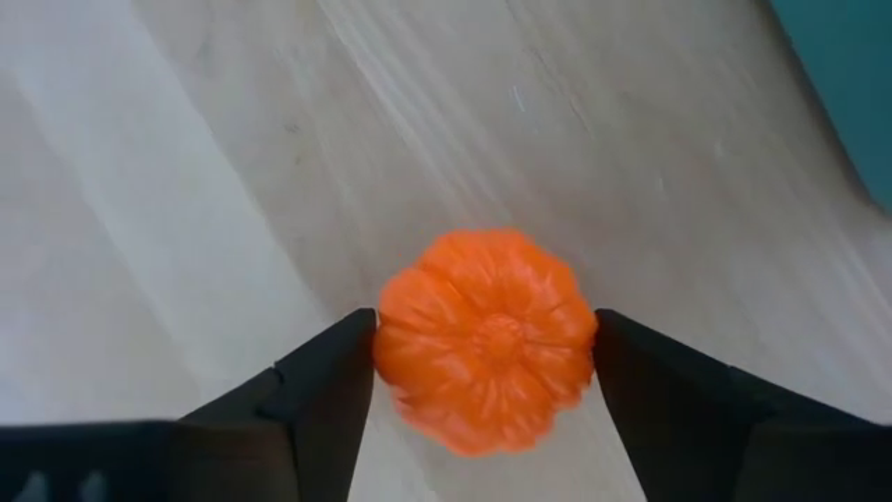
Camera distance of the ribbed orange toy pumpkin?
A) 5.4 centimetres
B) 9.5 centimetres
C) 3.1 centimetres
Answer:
B
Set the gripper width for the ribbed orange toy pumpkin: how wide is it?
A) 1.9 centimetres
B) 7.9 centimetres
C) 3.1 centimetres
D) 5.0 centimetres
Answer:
D
